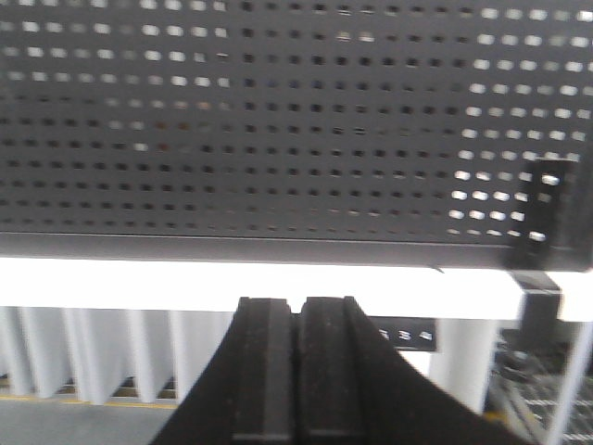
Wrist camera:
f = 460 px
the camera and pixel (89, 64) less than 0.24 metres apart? no
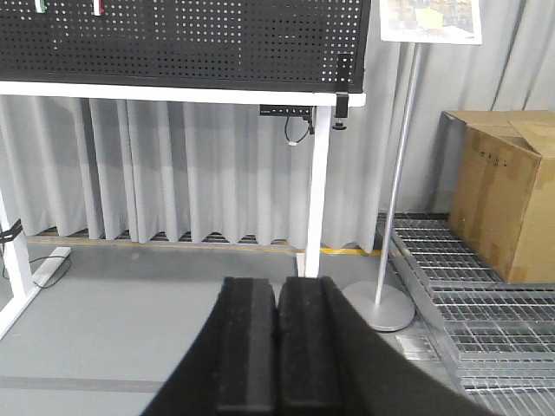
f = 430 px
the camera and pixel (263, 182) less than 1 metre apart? no
